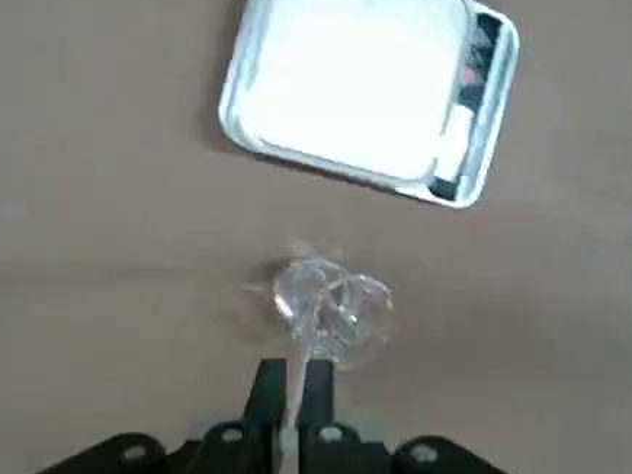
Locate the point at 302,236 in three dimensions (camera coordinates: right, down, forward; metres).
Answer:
(-0.009, -0.001, 0.396)

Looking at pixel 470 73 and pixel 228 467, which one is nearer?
pixel 228 467

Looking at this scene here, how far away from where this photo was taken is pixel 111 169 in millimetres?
342

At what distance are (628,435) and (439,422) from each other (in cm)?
23.5

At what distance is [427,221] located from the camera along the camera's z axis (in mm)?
432

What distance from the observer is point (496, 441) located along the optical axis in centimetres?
49.7

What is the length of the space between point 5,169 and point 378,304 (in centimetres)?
25.6

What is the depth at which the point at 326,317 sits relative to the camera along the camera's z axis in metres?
0.381

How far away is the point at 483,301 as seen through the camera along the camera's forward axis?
46.6cm

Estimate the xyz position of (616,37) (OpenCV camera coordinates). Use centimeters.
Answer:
(26.2, -17.4, 47.3)

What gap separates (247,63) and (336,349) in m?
0.195

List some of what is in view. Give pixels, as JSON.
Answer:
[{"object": "thin rod", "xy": [292, 390]}]

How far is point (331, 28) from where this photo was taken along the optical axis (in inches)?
13.48

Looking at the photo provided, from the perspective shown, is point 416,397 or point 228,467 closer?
point 228,467

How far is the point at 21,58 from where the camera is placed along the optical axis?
0.314 metres

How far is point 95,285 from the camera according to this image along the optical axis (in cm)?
35.1

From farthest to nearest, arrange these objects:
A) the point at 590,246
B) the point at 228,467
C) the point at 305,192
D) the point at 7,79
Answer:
the point at 590,246 > the point at 305,192 > the point at 7,79 > the point at 228,467

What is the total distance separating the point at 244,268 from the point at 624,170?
1.175ft
